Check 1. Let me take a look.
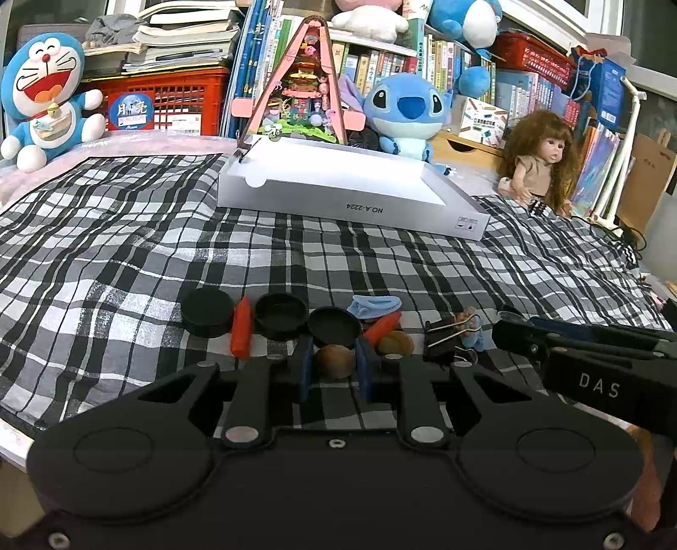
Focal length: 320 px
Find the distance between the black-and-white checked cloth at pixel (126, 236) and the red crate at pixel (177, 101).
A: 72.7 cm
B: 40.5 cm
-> B
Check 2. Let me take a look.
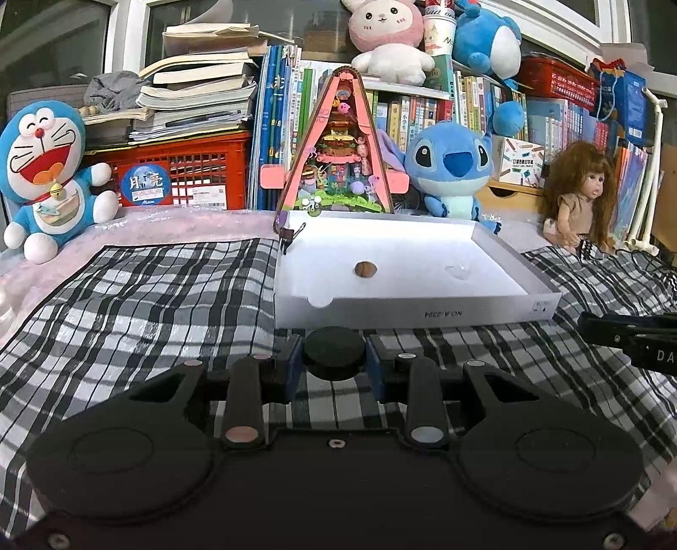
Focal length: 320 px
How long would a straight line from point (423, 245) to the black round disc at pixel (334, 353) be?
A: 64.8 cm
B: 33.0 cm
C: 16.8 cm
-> B
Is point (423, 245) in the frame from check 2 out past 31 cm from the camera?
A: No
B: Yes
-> B
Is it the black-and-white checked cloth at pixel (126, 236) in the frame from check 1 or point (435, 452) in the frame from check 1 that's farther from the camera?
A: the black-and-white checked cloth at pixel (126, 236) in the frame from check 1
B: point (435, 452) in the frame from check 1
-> A
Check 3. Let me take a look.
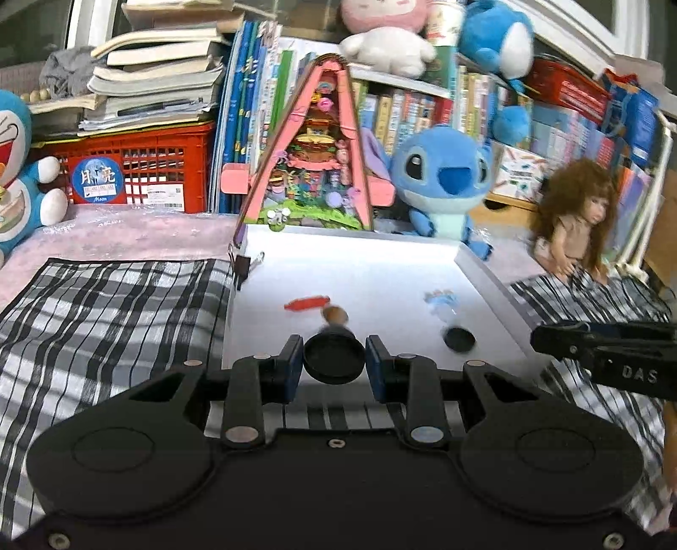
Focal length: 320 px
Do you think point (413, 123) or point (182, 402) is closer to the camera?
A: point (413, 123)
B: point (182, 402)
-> B
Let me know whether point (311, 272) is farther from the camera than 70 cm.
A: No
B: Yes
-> A
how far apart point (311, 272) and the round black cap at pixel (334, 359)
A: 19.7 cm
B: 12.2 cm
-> A
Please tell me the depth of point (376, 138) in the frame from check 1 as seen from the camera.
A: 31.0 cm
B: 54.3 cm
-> B
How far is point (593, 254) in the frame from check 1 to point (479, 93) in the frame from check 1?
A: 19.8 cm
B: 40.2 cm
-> B
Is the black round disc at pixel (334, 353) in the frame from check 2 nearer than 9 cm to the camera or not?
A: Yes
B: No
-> B
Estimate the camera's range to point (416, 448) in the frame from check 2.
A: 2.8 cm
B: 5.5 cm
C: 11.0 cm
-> B
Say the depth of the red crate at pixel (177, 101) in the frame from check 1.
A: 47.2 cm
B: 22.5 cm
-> A
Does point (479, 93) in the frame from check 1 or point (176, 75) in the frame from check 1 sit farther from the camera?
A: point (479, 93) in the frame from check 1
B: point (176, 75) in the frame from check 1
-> A
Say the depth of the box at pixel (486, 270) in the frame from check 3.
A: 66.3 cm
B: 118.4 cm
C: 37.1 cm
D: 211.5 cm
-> C
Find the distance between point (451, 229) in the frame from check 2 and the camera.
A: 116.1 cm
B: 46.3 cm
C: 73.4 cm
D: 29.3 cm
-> B
